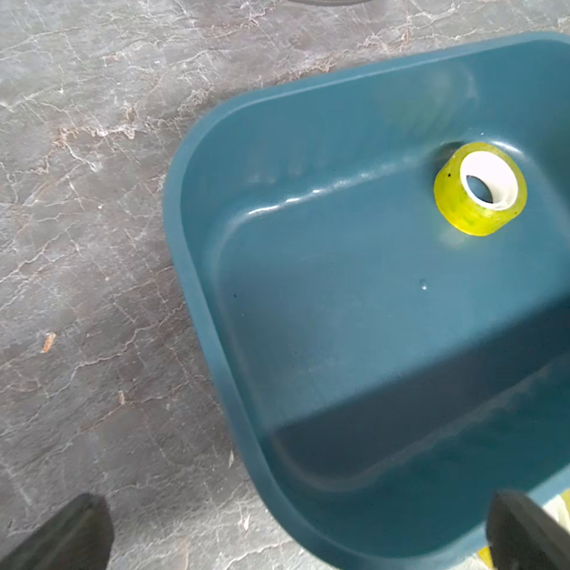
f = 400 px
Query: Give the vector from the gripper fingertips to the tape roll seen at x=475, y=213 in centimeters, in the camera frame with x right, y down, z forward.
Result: (10.1, -9.1, 12.5)
